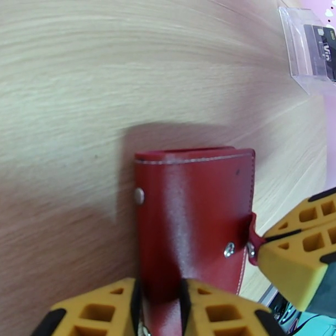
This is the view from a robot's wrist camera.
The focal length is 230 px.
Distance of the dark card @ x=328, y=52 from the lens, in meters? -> Depth: 0.226 m.
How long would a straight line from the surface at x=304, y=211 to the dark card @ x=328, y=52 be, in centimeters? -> 26.8 cm
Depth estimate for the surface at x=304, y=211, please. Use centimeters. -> That's 10.3 cm.
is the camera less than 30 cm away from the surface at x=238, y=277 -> yep
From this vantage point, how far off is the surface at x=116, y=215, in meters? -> That's 0.088 m.
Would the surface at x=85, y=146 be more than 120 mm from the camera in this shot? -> nope
